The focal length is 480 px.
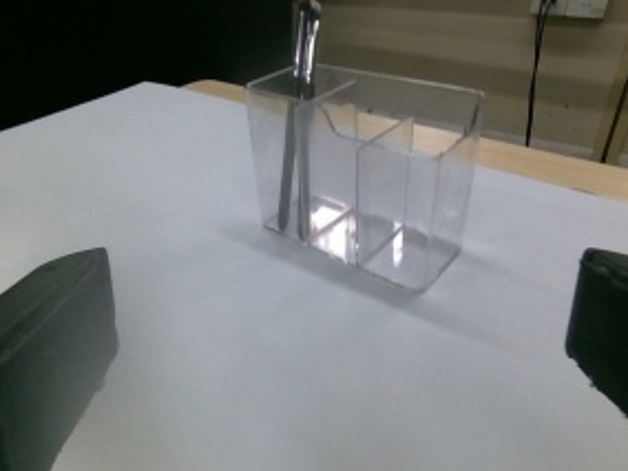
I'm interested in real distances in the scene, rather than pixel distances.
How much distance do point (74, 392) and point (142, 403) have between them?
16.4cm

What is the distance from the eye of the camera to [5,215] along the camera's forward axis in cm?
37.1

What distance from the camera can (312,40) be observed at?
308 millimetres

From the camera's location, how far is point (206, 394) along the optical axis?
0.226m

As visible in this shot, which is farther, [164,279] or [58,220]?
[58,220]

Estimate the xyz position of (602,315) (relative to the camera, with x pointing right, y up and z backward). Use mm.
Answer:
(49, -14, -83)

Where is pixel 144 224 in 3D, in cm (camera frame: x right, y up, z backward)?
(-12.5, 0.8, -35.2)

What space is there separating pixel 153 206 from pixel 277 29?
111.6 cm

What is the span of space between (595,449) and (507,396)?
3.7 cm

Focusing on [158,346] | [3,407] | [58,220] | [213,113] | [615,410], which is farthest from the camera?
[213,113]

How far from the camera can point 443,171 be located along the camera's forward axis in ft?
0.774

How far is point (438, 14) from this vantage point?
1413 mm

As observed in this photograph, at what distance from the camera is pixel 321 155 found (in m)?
0.269

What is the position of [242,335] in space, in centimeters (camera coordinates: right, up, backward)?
(-3.9, -5.3, -25.7)

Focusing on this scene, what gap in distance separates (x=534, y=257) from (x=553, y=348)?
0.074 meters

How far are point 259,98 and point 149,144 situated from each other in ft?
0.766

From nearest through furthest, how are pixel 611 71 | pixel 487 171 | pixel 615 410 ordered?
pixel 615 410, pixel 487 171, pixel 611 71

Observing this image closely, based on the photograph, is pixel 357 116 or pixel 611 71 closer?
pixel 357 116

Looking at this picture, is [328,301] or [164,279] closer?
[328,301]

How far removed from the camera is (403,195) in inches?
9.73

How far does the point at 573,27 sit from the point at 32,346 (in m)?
1.474

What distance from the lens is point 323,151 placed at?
0.874 feet

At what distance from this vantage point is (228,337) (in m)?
0.256
